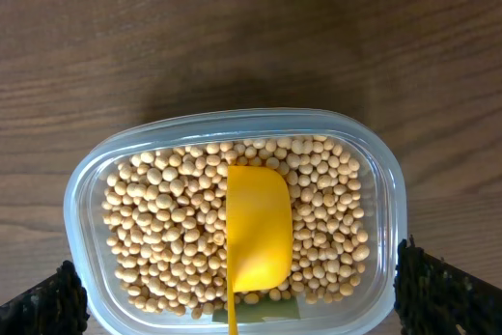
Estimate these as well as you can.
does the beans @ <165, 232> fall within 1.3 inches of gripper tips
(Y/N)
N
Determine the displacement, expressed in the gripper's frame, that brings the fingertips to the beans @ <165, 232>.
left: 1.3 inches, down: 1.0 inches and forward: 2.5 inches
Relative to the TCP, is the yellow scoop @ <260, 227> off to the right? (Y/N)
Y
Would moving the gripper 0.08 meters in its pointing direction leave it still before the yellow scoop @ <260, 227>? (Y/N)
N
